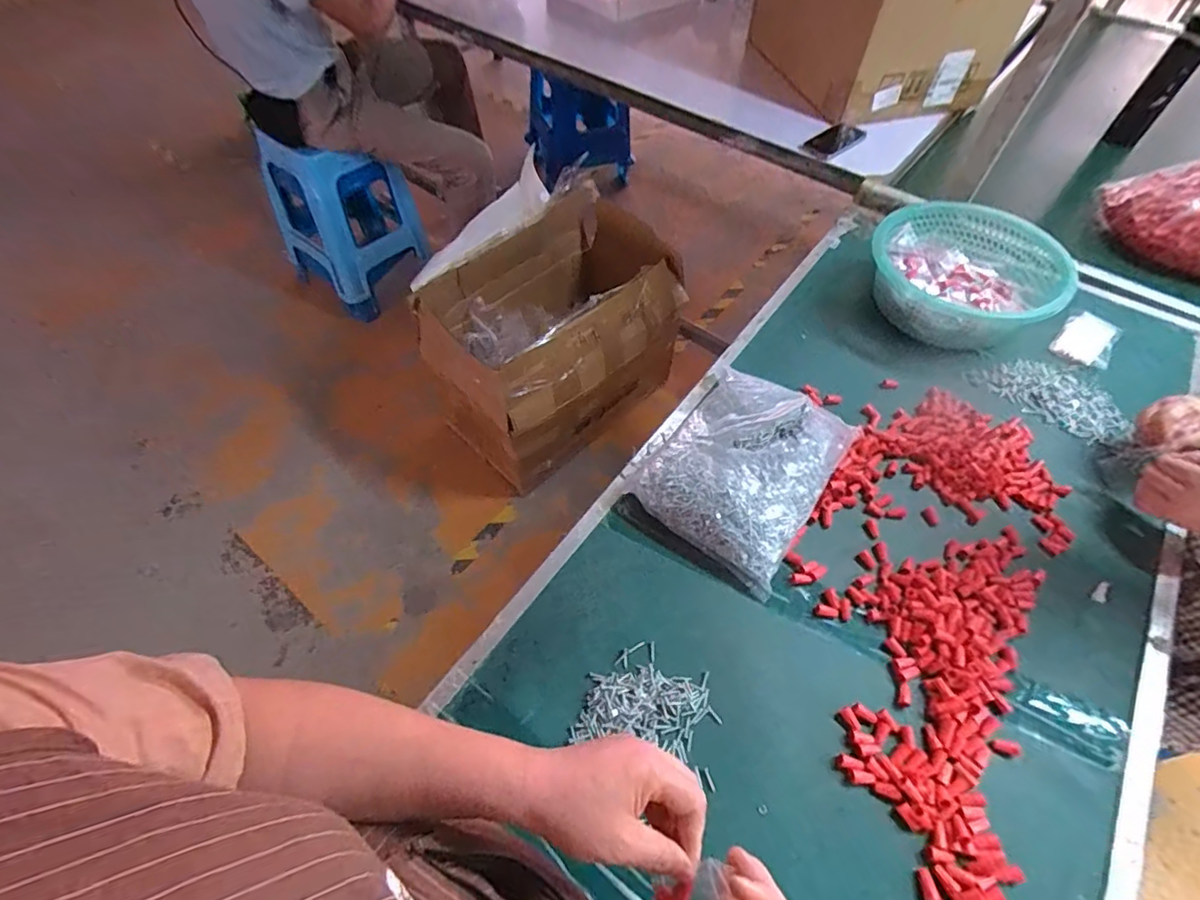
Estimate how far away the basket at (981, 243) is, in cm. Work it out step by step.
Opposite edges: (873, 279), (1078, 277)
Real size ≈ 32.9 cm
Size in the image = sqrt((1078 - 873)^2 + (279 - 277)^2) = 205 px
Focal length ≈ 550 px
Depth = focal length * real size / size in the image = 550 * 32.9 / 205 = 88.3 cm
